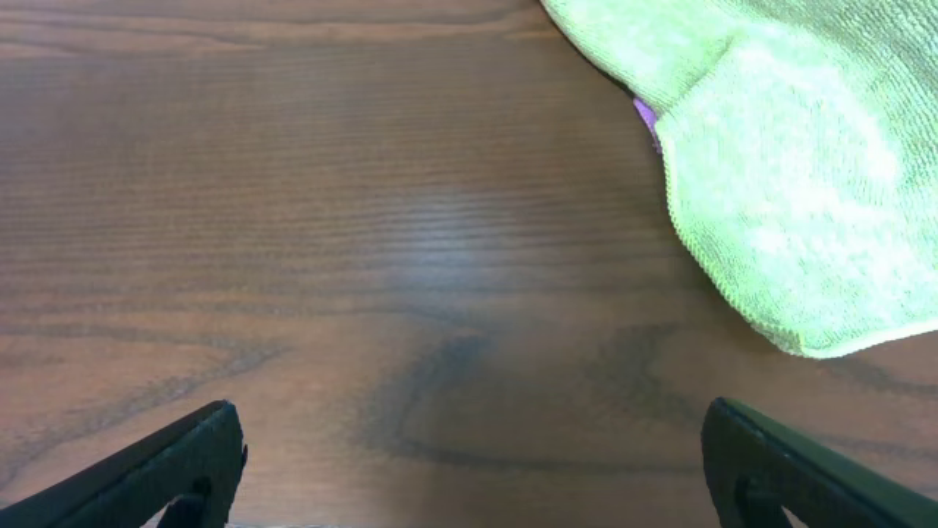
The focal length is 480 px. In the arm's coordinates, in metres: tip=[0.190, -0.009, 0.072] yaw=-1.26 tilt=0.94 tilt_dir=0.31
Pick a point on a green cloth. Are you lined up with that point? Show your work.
Green cloth: at (786, 85)
Where the gripper would land, going straight down: (463, 476)
Gap right in the image: about 0.136 m
Gap up in the image: about 0.149 m
Image right, in the arm's axes = (cos(yaw), sin(yaw)) = (cos(-1.26), sin(-1.26)) = (0.306, -0.952)
Image up, in the arm's axes = (-sin(yaw), cos(yaw)) = (0.952, 0.306)
Move = gap right * image right + gap up * image up = 0.136 * (0.306, -0.952) + 0.149 * (0.952, 0.306) = (0.183, -0.084) m
New position = tip + move = (0.190, -0.009) + (0.183, -0.084) = (0.373, -0.093) m
Length of the move = sqrt(0.183^2 + (-0.084)^2) = 0.201 m
Lined up (within 0.02 m)? 0.201 >= 0.02, so no
